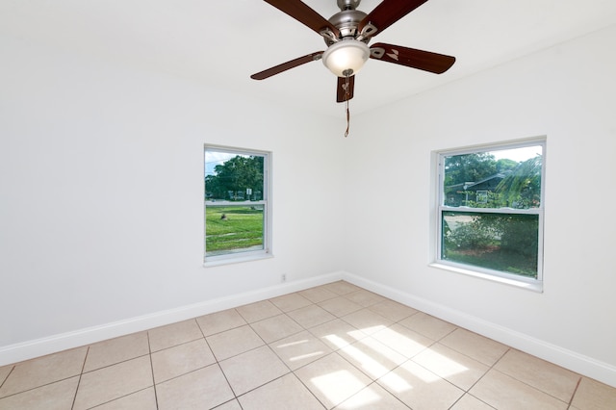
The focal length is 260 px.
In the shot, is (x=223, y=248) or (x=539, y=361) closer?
(x=539, y=361)

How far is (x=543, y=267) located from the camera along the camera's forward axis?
223cm

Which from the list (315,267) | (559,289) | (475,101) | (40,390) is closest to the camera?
(40,390)

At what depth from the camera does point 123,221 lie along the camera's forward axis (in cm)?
251

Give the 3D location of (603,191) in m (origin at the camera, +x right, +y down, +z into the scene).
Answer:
(2.21, -0.10, 1.95)

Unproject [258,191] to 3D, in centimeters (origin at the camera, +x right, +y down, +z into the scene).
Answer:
(-66, -19, 348)

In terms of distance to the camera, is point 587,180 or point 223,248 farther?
point 223,248

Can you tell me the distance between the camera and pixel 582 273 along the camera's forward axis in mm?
2037

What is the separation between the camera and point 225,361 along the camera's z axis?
2137 mm

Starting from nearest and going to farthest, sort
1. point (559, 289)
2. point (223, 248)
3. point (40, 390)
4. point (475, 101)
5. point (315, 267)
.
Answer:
point (40, 390), point (559, 289), point (475, 101), point (223, 248), point (315, 267)

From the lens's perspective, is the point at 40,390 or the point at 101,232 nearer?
the point at 40,390

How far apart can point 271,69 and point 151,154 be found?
5.38ft

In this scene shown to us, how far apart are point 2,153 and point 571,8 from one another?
4.24 meters

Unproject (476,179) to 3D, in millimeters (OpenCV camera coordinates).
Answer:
(1794, -271, 2760)

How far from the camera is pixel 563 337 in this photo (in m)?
2.11

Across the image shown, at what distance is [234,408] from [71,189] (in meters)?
2.25

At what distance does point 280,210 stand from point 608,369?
3250mm

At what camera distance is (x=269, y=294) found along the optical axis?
342 centimetres

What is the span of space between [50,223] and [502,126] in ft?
13.5

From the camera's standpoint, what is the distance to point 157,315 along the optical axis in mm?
2680

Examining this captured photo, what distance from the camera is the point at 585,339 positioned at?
202cm

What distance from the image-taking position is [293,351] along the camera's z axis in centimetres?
227

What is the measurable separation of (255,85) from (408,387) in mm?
3135
